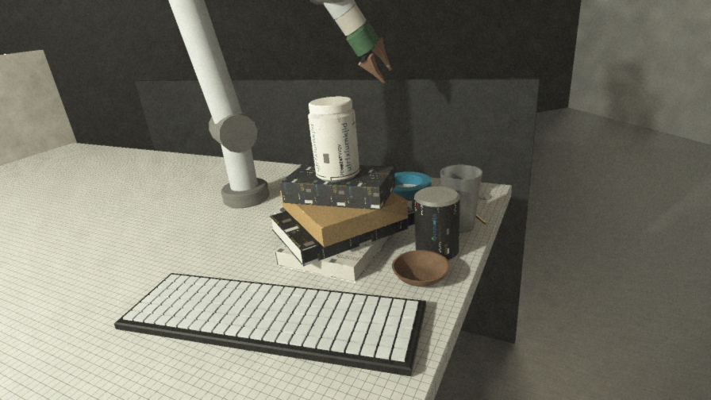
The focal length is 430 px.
Input: Of the keyboard near <283, 321> and the box near <340, 194>, which is a longer way from the camera? Format: JSON
Output: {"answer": "box"}
Input: Of the spot at pixel <612, 249> and the bowl near <420, 267>, which is a longer way from the camera? Format: JSON
Output: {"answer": "spot at pixel <612, 249>"}
Input: Of the can near <437, 221> and the spot at pixel <247, 355>, which is a longer way from the camera? Format: JSON
Output: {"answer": "can near <437, 221>"}
Input: If I'm looking through this camera, how far away is the spot at pixel <380, 250>? Report lengths in cm. Format: JSON
Output: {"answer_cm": 77.4}
